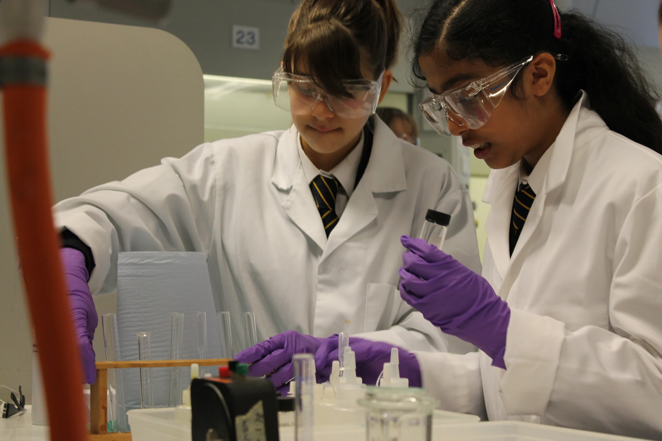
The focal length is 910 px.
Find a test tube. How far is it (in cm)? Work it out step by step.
Pixel: (114, 375)
Endpoints: (109, 313), (118, 431)
Size in the image = √((118 − 109)² + (431 − 313)²) = 118 px
Real size ≈ 14.8 cm
Depth = focal length × real size ÷ size in the image = 910 × 14.8 ÷ 118 = 114.1 cm
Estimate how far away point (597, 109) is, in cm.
125.1
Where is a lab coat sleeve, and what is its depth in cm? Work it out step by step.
Pixel: (145, 213)
Endpoints: (82, 241), (215, 181)
Size in the image = √((215 − 82)² + (241 − 181)²) = 146 px
Real size ≈ 23.2 cm
Depth = focal length × real size ÷ size in the image = 910 × 23.2 ÷ 146 = 144.6 cm
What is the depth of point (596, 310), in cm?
113.6
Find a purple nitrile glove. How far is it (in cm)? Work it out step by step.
Pixel: (80, 309)
Endpoints: (71, 248), (93, 383)
Size in the image = √((93 − 71)² + (383 − 248)²) = 137 px
Real size ≈ 18.4 cm
Depth = focal length × real size ÷ size in the image = 910 × 18.4 ÷ 137 = 122.2 cm
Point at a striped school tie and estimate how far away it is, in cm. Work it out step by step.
Pixel: (520, 212)
Endpoints: (510, 254), (527, 183)
Size in the image = √((527 − 510)² + (254 − 183)²) = 73 px
Real size ≈ 10.6 cm
Depth = focal length × real size ÷ size in the image = 910 × 10.6 ÷ 73 = 132.1 cm
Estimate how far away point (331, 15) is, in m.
1.413
